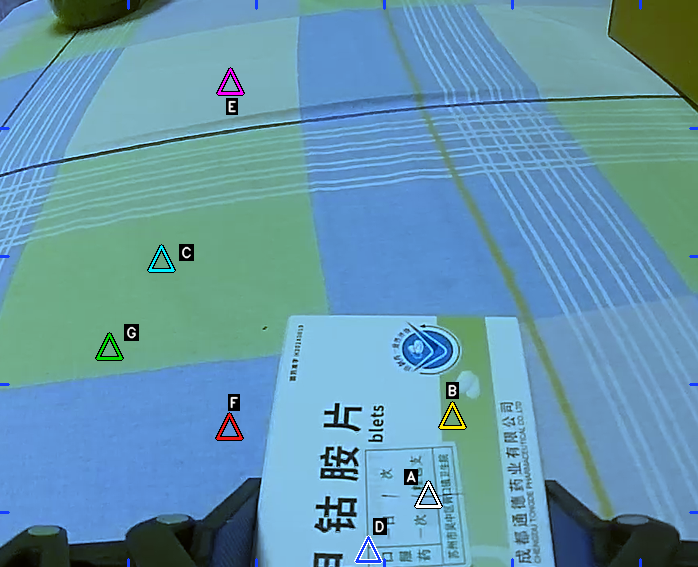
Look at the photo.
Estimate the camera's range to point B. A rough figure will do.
~14 cm.

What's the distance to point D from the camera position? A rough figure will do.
~12 cm.

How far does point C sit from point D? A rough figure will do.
~16 cm.

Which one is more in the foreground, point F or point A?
Point A.

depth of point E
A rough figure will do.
~37 cm.

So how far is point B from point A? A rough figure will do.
~2 cm.

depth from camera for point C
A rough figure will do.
~24 cm.

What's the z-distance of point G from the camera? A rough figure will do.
~21 cm.

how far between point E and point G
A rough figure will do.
~22 cm.

